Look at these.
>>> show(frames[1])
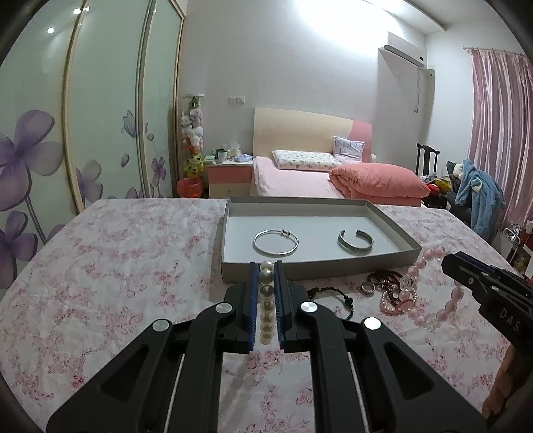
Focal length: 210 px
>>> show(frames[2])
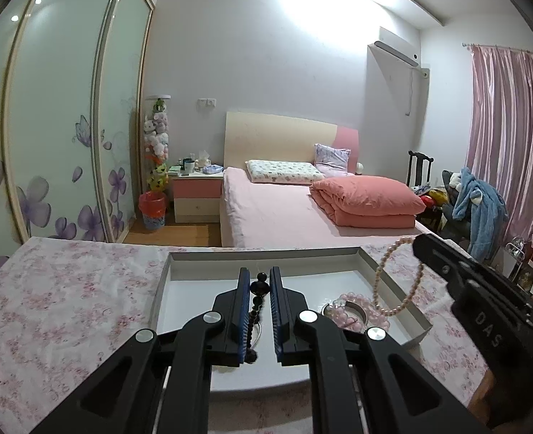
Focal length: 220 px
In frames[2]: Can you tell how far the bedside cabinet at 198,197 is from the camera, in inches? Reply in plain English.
Roughly 75.1 in.
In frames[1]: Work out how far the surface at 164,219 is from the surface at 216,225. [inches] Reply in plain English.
roughly 4.5 in
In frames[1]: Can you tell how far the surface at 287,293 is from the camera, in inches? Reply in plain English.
The camera is 3.5 in from the surface at 287,293.
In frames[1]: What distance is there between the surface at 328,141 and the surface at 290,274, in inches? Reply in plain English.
About 90.4 in apart.
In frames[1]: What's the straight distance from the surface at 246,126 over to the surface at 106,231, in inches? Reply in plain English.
roughly 82.4 in
